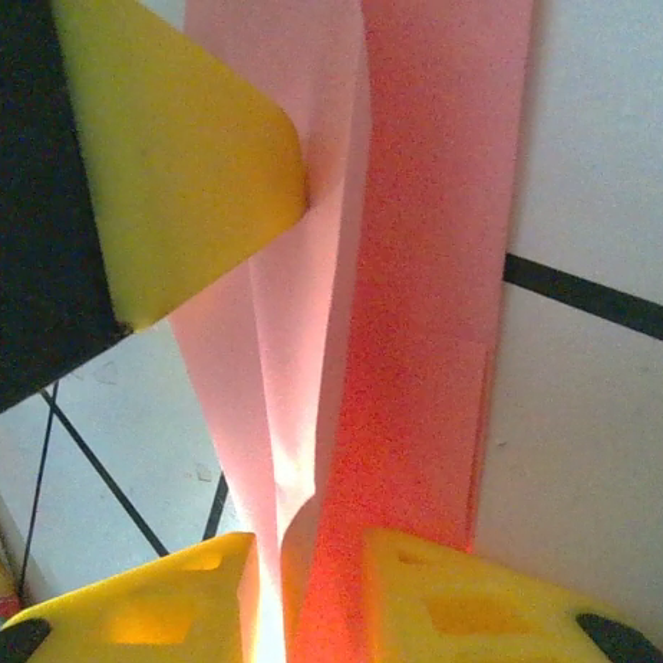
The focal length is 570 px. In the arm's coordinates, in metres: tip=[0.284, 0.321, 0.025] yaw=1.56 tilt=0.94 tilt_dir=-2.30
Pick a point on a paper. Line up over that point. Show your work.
Paper: at (424, 287)
Spot straight below the gripper: (326, 553)
Gap right in the image: about 0.017 m
Gap up in the image: about 0.043 m
Image right, in the arm's axes = (cos(yaw), sin(yaw)) = (cos(1.56), sin(1.56)) = (0.011, 1.000)
Image up, in the arm's axes = (-sin(yaw), cos(yaw)) = (-1.000, 0.011)
Move = gap right * image right + gap up * image up = 0.017 * (0.011, 1.000) + 0.043 * (-1.000, 0.011) = (-0.043, 0.017) m
New position = tip + move = (0.284, 0.321) + (-0.043, 0.017) = (0.241, 0.338) m
Length of the move = sqrt((-0.043)^2 + 0.017^2) = 0.046 m
Lined up before the move (within 0.02 m)? 0.046 >= 0.02, so no
